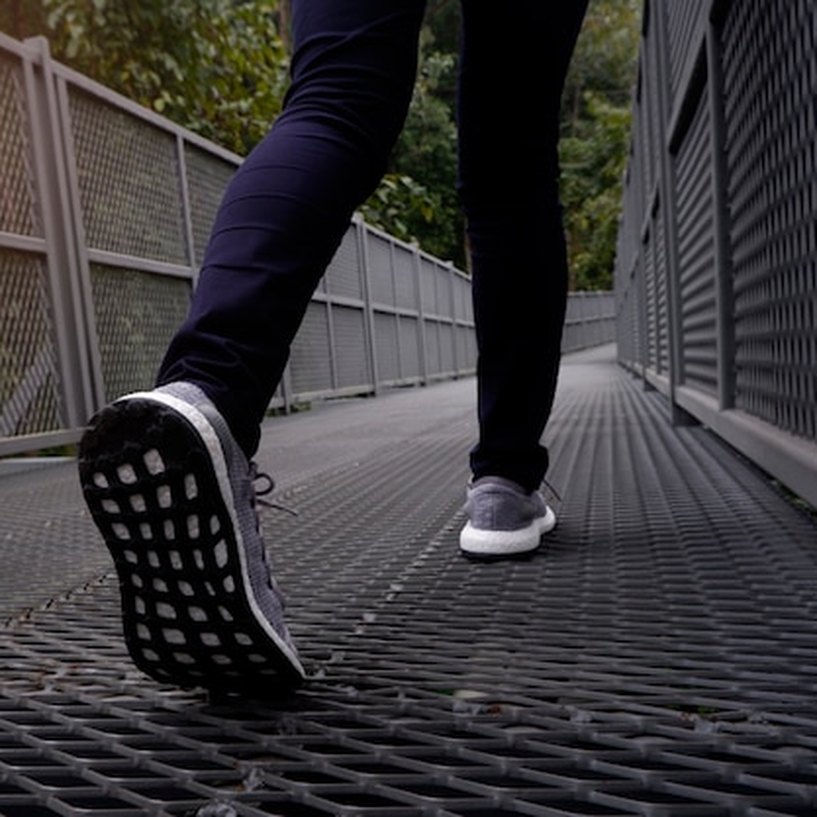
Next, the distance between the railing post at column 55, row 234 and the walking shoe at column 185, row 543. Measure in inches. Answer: approximately 88 inches
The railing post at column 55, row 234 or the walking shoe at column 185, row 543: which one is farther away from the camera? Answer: the railing post
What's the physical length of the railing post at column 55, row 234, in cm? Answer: approximately 98 centimetres
